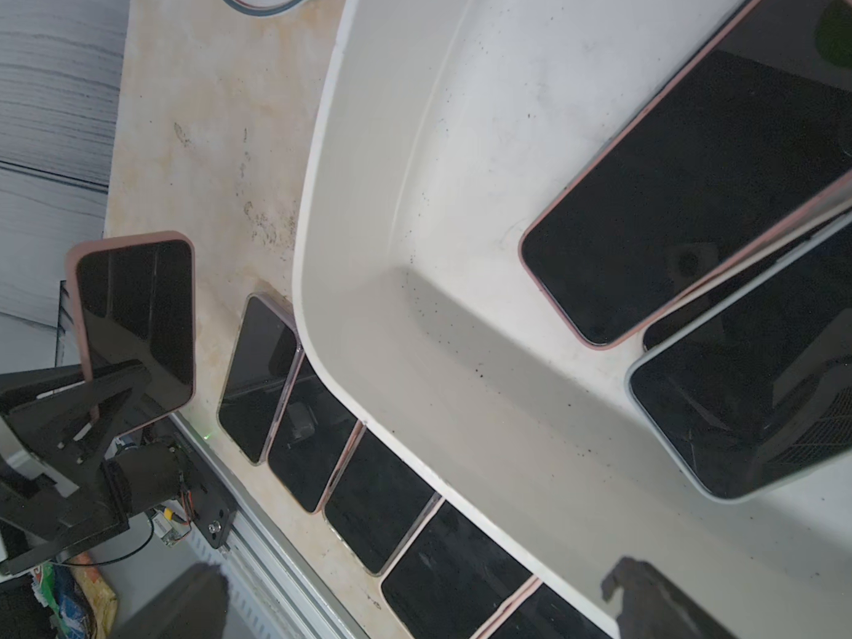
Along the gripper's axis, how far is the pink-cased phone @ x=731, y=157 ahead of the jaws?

5 inches

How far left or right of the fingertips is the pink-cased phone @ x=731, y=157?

Right 5 inches

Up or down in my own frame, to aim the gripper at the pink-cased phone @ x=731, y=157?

Up

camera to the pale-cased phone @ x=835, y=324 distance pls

6 inches

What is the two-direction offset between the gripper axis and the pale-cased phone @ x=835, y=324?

Right 6 inches, then up 1 inch

